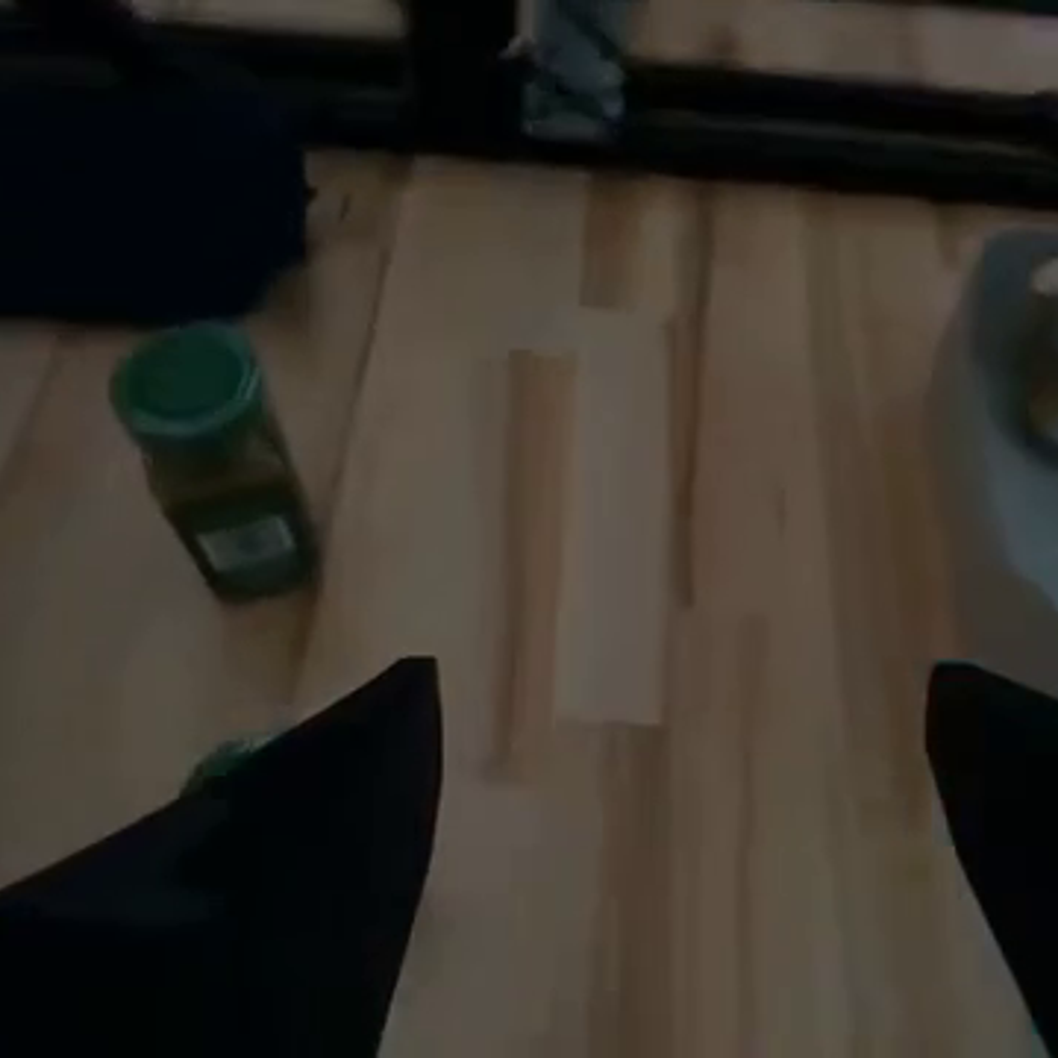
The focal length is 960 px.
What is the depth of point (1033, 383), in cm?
42.0
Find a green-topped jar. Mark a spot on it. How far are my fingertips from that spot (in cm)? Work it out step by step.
Where the fingertips would meet: at (700, 696), depth: about 10.9 cm
Green-topped jar: at (186, 380), depth: about 29.1 cm
Forward = object depth - fingertip depth = 29.1 - 10.9 = 18.2 cm
Right of the fingertips: about -13.9 cm
Down from the fingertips: about -6.5 cm
Straight-line distance = sqrt(forward^2 + right^2 + down^2) = sqrt(18.2^2 + (-13.9)^2 + (-6.5)^2) = 23.8 cm
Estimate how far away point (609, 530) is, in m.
0.400
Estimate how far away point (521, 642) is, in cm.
37.1
